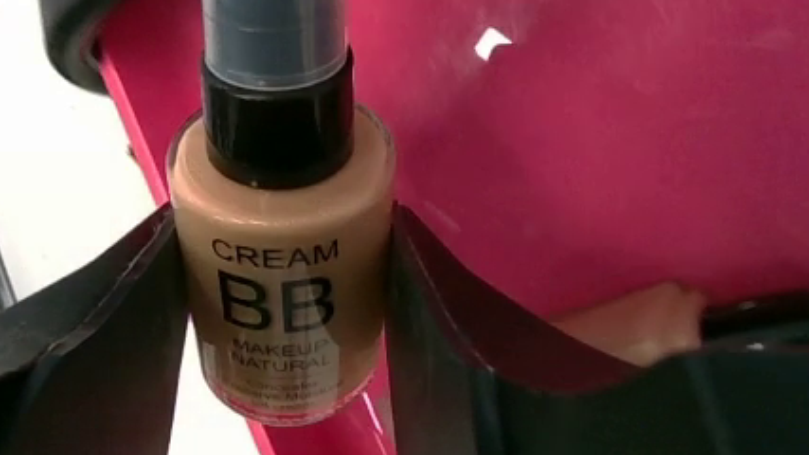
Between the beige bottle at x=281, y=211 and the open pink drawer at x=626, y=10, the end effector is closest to the beige bottle.
